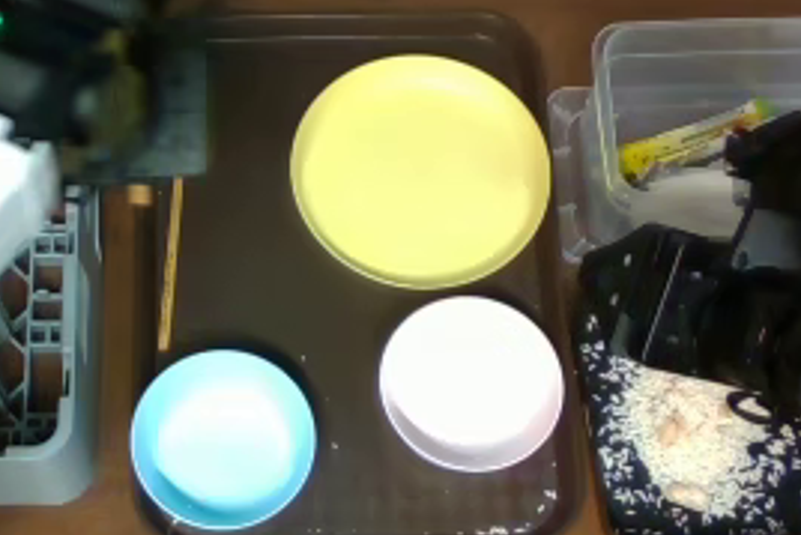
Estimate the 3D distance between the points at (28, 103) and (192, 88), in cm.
19.8
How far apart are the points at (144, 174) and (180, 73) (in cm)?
5.3
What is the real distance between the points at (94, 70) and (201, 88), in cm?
16.3
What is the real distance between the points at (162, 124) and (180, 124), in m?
0.009
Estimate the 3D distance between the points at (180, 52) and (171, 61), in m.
0.006
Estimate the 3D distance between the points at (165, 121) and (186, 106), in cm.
1.3
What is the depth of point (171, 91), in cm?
67.6
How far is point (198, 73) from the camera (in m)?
0.674
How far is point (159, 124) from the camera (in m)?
0.678
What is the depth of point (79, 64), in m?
0.498
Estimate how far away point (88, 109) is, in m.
0.506
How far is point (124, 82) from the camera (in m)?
0.530
